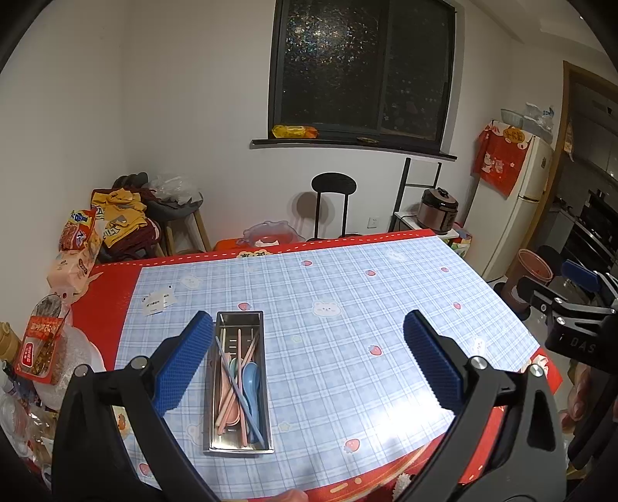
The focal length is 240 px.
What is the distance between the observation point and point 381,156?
143.8 centimetres

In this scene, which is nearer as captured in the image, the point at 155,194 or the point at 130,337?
the point at 130,337

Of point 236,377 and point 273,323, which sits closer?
point 236,377

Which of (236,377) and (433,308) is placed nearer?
(236,377)

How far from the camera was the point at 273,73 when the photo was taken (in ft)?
3.428

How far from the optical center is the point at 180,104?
0.931 metres

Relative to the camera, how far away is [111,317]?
0.424 meters

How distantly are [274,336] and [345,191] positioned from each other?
98.2 centimetres

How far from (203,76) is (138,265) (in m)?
0.968

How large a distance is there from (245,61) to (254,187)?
736mm

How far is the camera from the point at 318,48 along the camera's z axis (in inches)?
40.45

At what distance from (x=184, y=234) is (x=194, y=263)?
2.737ft

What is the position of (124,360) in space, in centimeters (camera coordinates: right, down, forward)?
(-39.1, 23.9, 34.6)

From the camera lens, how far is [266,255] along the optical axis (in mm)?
687

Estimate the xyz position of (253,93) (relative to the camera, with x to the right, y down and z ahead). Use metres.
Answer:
(-0.291, -0.804, 1.026)

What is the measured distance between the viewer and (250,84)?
3.261ft

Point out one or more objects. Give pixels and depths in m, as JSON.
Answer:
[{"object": "steel utensil tray", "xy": [260, 390], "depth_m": 0.343}, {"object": "blue plaid tablecloth", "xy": [348, 332], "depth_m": 0.486}, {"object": "black stool", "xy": [333, 185], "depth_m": 1.259}]

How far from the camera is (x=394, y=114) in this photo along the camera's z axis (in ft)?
4.685
